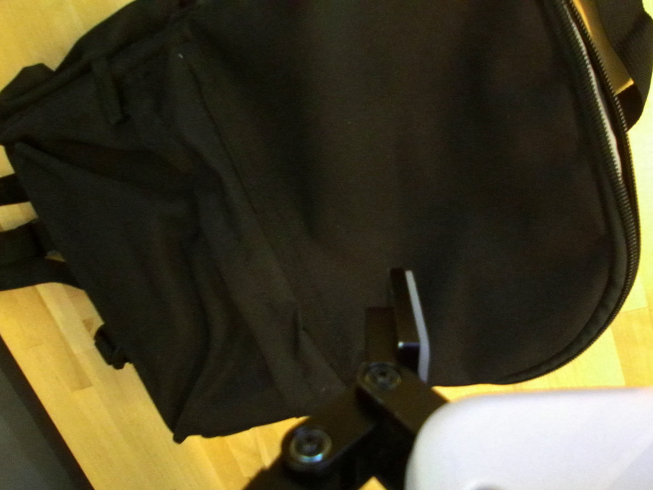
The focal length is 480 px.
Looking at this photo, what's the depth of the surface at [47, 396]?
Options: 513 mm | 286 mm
513 mm
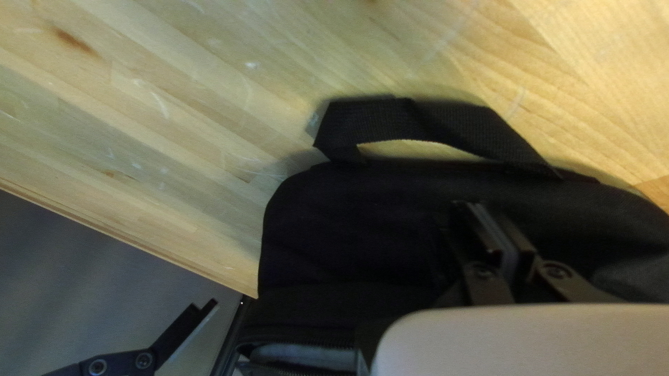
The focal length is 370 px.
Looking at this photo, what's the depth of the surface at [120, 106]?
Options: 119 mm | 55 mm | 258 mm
258 mm
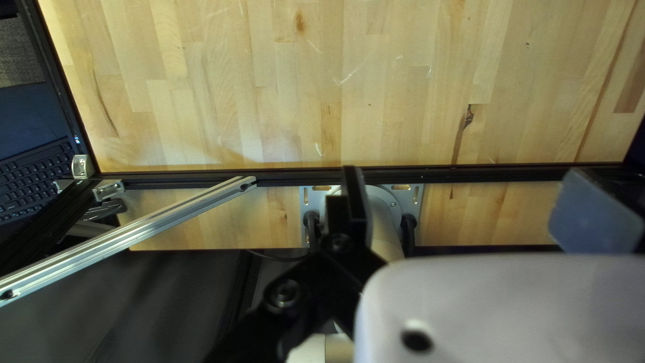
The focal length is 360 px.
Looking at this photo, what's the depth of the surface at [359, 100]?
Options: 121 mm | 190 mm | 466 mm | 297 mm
466 mm
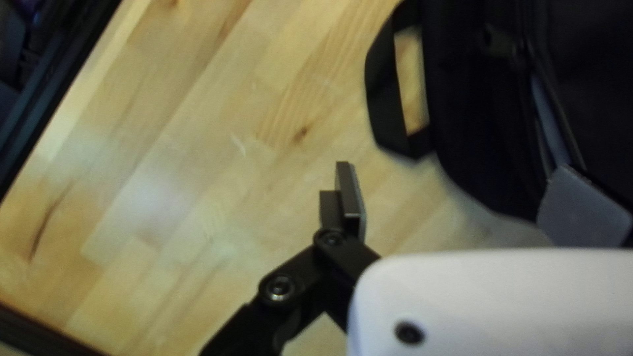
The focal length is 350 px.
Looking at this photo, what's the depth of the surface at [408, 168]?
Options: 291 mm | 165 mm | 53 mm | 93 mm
291 mm
